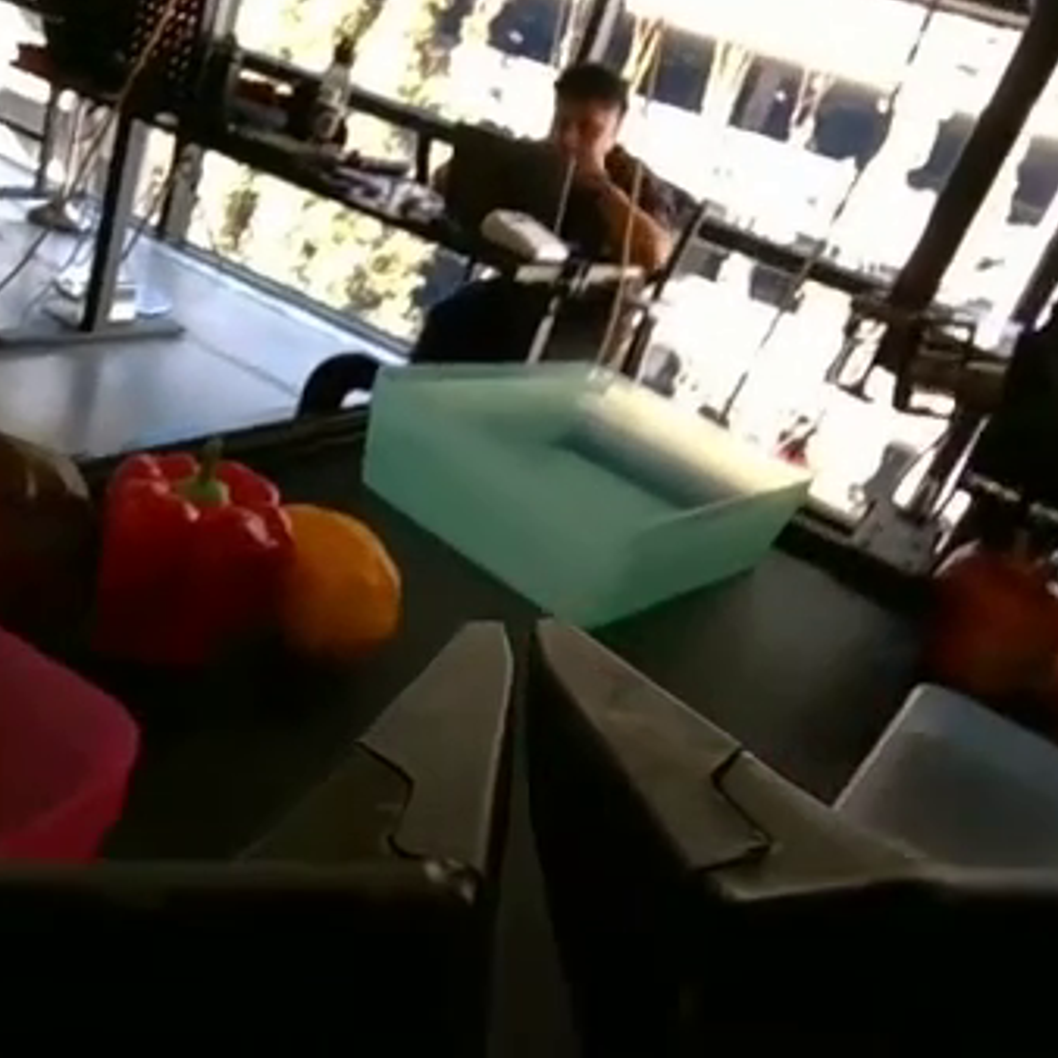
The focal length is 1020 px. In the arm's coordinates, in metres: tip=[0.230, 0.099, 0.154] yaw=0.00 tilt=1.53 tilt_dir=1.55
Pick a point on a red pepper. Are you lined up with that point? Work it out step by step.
Red pepper: pixel (198, 536)
Going straight down, the gripper lands: below the image
Error right in the image ≈ -0.054 m
Error up in the image ≈ 0.216 m
Image right, in the arm's axes = (cos(yaw), sin(yaw)) = (cos(0.00), sin(0.00)) = (1.000, 0.000)
Image up, in the arm's axes = (-sin(yaw), cos(yaw)) = (0.000, 1.000)
Move = error right * image right + error up * image up = -0.054 * (1.000, 0.000) + 0.216 * (0.000, 1.000) = (-0.054, 0.216) m
Goal = tip + move = (0.230, 0.099) + (-0.054, 0.216) = (0.176, 0.315) m
Distance to move = sqrt((-0.054)^2 + 0.216^2) = 0.223 m
Lined up (within 0.02 m)? 0.223 >= 0.02, so no
